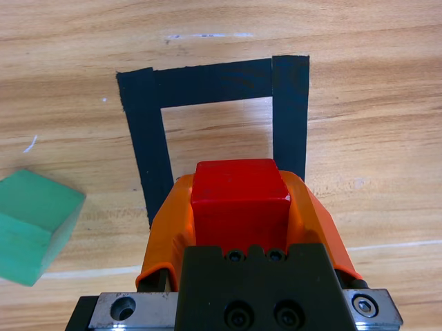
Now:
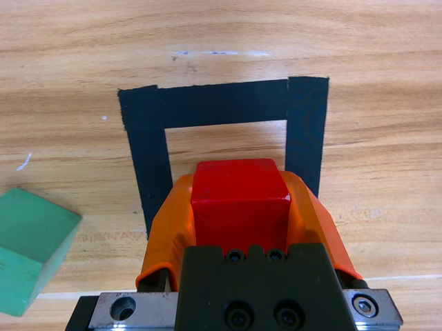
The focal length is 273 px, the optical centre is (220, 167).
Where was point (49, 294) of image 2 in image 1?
[56, 274]
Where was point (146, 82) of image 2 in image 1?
[142, 65]
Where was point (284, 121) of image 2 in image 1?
[270, 98]
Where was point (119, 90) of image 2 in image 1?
[118, 73]
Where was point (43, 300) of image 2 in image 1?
[50, 279]
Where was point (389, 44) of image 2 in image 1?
[362, 23]
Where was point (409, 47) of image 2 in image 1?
[381, 25]
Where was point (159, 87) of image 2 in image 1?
[154, 69]
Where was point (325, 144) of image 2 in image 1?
[309, 118]
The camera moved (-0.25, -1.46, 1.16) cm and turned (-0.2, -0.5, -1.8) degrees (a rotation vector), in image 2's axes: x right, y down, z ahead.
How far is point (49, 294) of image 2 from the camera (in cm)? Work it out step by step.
In image 1: (56, 274)
Lens distortion: small
Without the rotation = (56, 274) rotated by (0.2, 0.5, 1.8) degrees = (56, 267)
Shift in y = 267 - 294 = -27 px
Pixels from centre = 267 - 167 = 100 px
Depth = (focal length * move down - pixels from centre * move ahead) / shift = (273 * (-1.46) - 100 * 1.16) / (-27) = (-398.58 - 116) / (-27) = -514.58 / (-27) = 19.1 cm
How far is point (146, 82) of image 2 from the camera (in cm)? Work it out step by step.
In image 1: (142, 65)
Lens distortion: small
Without the rotation = (142, 65) rotated by (0.2, 0.5, 1.8) degrees = (148, 62)
Shift in y = 62 - 82 = -20 px
Pixels from centre = 62 - 167 = -105 px
Depth = (focal length * move down - pixels from centre * move ahead) / shift = (273 * (-1.46) - (-105) * 1.16) / (-20) = (-398.58 - (-121.8)) / (-20) = -276.78 / (-20) = 13.8 cm
